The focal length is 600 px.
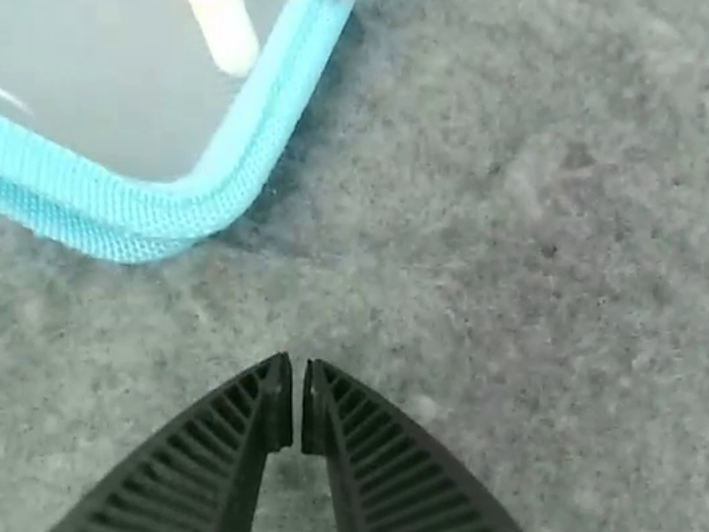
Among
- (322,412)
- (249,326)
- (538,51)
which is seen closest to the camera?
(322,412)

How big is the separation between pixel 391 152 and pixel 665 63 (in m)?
0.080

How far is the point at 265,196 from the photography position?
0.144 meters

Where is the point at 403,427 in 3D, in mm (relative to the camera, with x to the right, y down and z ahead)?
(9, 29, 105)

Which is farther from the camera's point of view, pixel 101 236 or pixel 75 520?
pixel 101 236

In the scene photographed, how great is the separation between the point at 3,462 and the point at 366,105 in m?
0.116

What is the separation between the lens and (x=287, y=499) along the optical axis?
13.2cm

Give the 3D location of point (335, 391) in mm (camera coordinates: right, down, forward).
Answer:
(-4, 25, 118)

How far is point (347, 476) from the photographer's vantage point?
0.094 m

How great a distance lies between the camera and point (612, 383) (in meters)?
0.149

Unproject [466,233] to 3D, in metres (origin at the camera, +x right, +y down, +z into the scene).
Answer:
(0.028, -0.008, 0.149)

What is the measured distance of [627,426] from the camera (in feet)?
0.484

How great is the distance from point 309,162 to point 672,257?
0.096 metres

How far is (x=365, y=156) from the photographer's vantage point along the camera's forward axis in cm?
14.9

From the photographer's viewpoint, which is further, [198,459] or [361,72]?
[361,72]

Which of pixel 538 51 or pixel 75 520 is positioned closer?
pixel 75 520

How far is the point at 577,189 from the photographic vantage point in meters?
0.155

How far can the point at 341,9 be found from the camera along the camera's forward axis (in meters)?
0.147

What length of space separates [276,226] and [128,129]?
4.1 centimetres

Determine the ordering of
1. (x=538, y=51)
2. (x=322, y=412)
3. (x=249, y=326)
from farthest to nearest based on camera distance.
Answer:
1. (x=538, y=51)
2. (x=249, y=326)
3. (x=322, y=412)

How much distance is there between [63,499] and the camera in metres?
0.128

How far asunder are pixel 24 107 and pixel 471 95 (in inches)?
4.25

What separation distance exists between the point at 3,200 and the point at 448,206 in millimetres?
100
